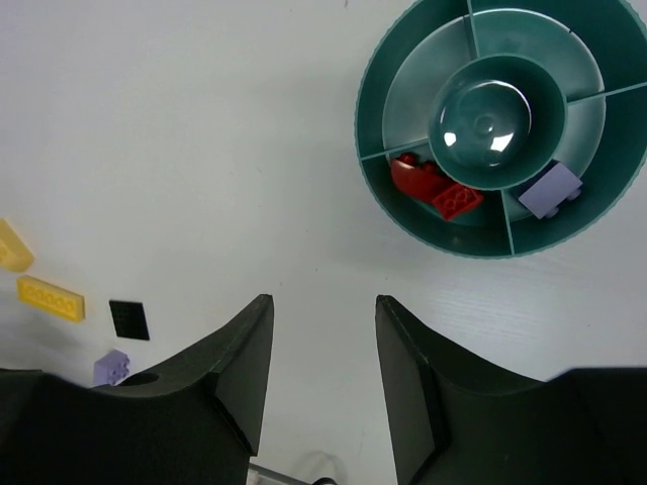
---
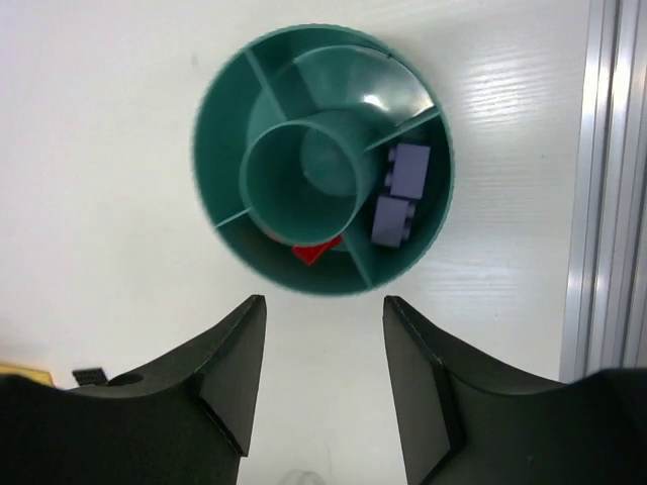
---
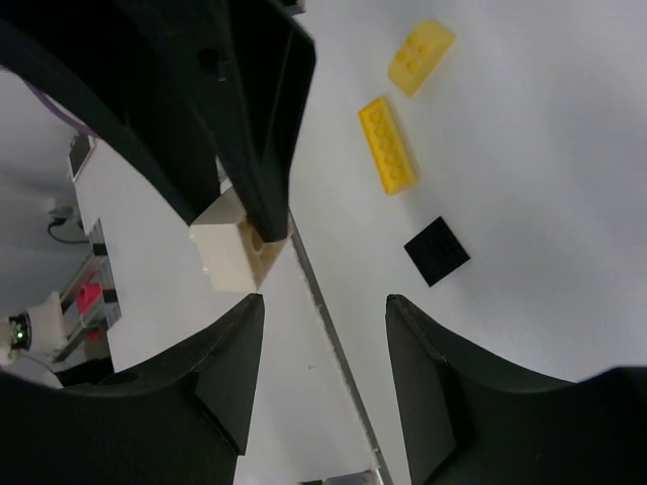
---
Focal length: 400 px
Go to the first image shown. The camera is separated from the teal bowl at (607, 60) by 22.3 centimeters.
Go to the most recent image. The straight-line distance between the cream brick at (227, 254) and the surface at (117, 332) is 80.5 centimeters.
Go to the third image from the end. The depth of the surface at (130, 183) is 41.1 centimeters.
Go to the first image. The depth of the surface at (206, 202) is 38.8 centimeters.
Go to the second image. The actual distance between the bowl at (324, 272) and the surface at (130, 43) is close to 24.4 centimeters.
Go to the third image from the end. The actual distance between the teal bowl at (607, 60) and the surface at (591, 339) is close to 20.5 centimeters.
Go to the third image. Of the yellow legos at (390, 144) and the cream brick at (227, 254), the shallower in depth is the cream brick.
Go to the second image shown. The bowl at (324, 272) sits 26.4 centimeters from the camera.
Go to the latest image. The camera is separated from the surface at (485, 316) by 34.2 centimeters.
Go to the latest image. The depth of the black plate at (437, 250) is 36.8 centimeters.
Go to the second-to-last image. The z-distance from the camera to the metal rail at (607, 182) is 28.1 centimeters.
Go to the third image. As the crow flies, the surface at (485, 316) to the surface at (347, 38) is 32.2 centimeters.
